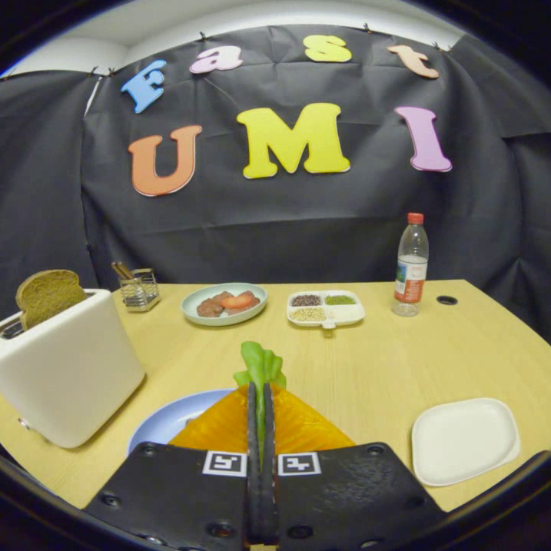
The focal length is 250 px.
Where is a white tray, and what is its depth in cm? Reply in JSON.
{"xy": [340, 313], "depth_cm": 48.9}
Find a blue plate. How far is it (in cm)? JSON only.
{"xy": [162, 425], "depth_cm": 20.9}
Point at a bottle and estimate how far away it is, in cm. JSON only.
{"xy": [412, 252], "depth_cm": 42.6}
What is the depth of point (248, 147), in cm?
74.3
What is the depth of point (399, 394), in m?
0.251
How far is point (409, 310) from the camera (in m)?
0.464
